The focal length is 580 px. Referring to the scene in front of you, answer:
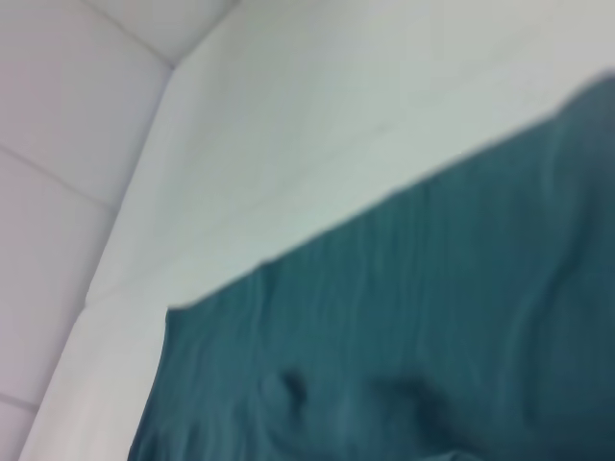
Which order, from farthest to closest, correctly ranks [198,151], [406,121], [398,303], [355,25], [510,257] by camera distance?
[198,151] > [355,25] > [406,121] > [398,303] > [510,257]

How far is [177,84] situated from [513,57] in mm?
918

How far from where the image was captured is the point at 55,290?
1017mm

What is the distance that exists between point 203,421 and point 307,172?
0.27 meters

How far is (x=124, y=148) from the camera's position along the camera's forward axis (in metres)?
1.19

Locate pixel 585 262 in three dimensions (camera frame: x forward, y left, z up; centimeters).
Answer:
(31.5, -14.6, -1.6)

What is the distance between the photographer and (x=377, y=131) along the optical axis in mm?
543

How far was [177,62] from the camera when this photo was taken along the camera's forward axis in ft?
4.24

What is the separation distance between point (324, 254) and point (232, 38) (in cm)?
68.6

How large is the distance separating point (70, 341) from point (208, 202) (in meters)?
0.38

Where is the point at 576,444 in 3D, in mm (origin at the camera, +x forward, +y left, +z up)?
(275, -123, -99)

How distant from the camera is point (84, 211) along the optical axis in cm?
109.1

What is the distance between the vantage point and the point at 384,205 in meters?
0.48

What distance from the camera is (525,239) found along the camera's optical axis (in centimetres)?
35.1

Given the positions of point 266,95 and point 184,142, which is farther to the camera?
point 184,142

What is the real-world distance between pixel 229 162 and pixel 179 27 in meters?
0.55

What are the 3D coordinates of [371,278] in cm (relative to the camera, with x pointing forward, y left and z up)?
(44.8, -4.5, -3.5)

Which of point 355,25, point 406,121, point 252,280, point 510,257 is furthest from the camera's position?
point 355,25

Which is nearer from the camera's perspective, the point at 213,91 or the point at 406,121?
the point at 406,121

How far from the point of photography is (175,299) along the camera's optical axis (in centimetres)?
72.5

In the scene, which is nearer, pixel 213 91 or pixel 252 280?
pixel 252 280

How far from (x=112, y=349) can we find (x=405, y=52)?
0.55 metres

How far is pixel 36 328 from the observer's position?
0.98 meters
